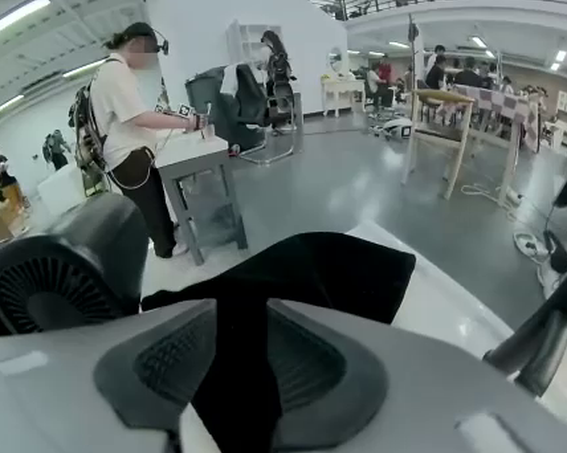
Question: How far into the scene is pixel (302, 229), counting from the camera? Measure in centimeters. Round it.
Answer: 122 cm

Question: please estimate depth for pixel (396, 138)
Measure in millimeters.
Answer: 2477 mm

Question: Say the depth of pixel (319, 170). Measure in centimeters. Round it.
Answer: 184 cm

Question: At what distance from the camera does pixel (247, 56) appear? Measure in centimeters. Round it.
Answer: 260 cm

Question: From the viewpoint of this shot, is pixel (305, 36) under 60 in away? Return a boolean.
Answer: false

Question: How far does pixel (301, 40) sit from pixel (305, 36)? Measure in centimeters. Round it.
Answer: 15 cm

